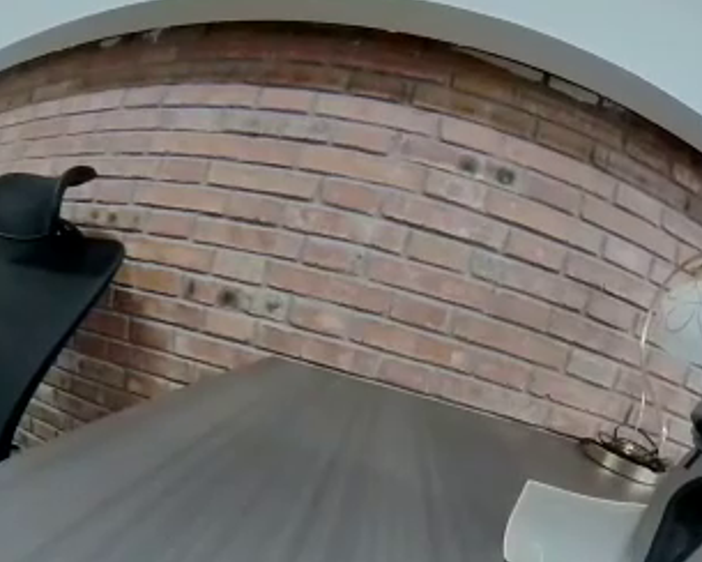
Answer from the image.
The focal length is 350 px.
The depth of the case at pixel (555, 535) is 0.173 m.
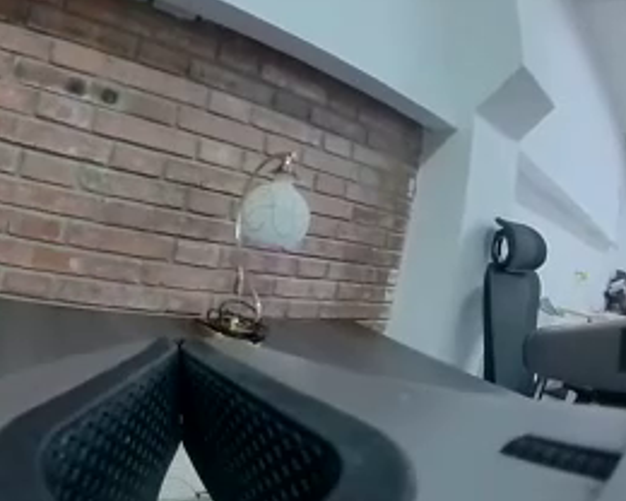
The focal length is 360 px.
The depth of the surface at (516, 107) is 1.255 m.
